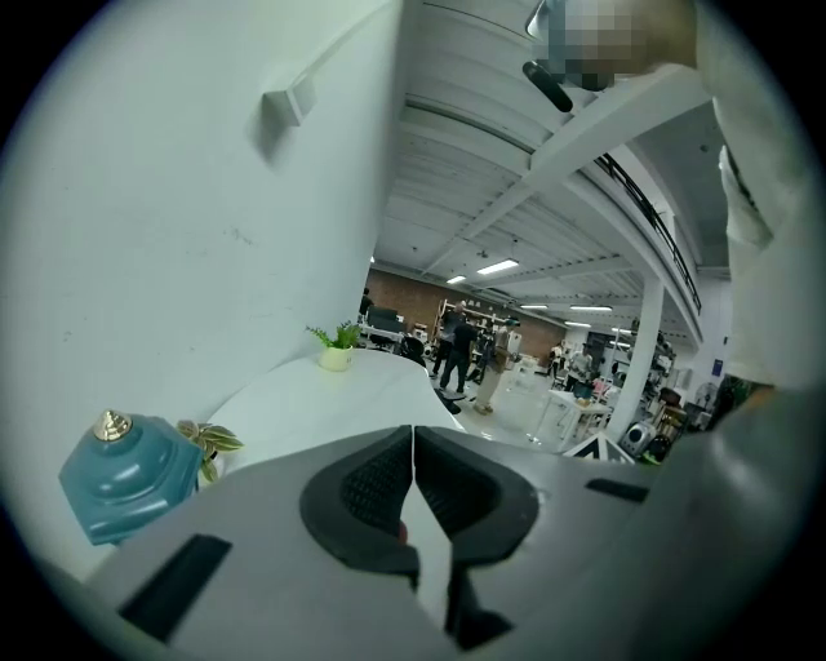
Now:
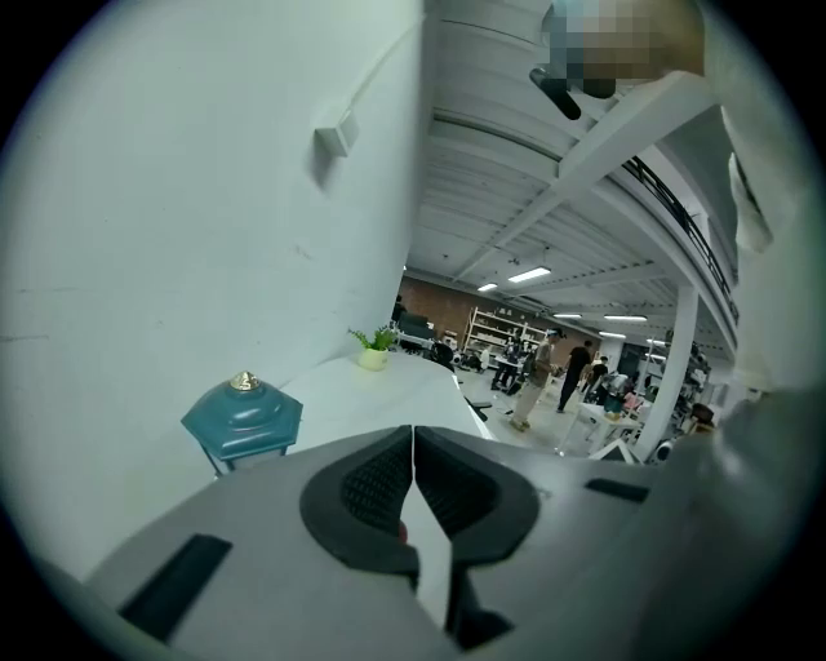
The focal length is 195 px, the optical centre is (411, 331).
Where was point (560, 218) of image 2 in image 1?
[529, 211]
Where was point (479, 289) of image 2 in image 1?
[448, 282]
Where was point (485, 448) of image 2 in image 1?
on the gripper
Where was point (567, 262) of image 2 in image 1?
[535, 255]
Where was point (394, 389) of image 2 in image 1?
[359, 391]
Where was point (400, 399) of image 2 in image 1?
[366, 403]
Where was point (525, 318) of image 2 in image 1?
[493, 309]
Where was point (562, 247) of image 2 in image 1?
[530, 239]
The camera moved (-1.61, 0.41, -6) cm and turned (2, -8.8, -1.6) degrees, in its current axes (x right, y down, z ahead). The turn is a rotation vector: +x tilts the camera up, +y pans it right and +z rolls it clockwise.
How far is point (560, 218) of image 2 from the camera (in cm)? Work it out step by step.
Match in image 1: (529, 211)
Lens distortion: too large to triangulate
Estimated depth ≈ 186.6 cm
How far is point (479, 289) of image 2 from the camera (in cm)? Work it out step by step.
Match in image 1: (448, 282)
Lens distortion: small
Without the rotation = (448, 282) rotated by (-2, 8.8, 1.6) degrees = (481, 289)
Disparity in x = 481 - 479 = 2 px, too small to triangulate
Estimated depth ≈ 475.4 cm
